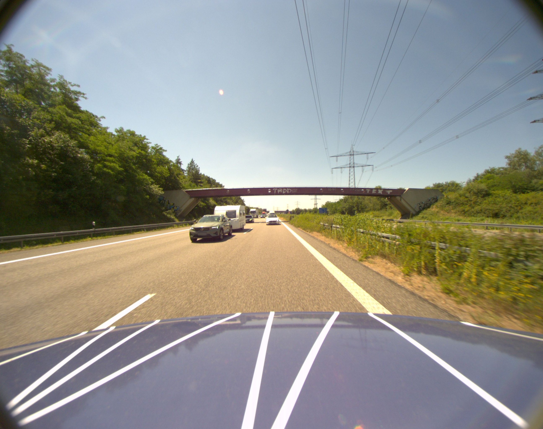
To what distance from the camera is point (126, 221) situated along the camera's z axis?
2327cm

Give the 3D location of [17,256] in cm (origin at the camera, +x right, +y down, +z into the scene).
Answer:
(-1207, 189, 904)

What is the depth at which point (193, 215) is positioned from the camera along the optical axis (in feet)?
145

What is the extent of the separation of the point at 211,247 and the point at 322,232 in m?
7.57

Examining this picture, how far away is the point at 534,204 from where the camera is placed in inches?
988

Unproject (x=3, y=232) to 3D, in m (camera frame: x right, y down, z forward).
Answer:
(-17.67, 1.02, 12.53)

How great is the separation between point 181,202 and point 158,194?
7309 millimetres

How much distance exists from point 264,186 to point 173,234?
73.5 ft

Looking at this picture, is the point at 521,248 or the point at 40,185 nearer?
the point at 521,248

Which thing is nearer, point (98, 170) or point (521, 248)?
point (521, 248)

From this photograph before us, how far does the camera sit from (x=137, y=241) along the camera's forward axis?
531 inches

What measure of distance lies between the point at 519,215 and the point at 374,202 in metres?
43.4

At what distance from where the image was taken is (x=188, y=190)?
45.7 metres

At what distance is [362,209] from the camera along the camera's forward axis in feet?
217

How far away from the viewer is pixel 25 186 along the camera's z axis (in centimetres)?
1356

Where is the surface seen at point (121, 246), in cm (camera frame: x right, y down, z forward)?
(-898, 175, 1131)

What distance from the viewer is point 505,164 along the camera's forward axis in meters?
45.8

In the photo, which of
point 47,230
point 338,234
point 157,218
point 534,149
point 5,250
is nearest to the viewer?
point 338,234

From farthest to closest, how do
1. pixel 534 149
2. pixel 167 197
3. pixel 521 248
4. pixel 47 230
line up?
pixel 534 149
pixel 167 197
pixel 47 230
pixel 521 248

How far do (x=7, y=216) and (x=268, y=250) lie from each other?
1977 centimetres

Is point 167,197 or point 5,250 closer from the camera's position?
point 5,250

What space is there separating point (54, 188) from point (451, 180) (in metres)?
95.7

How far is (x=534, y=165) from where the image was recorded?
42.8 m
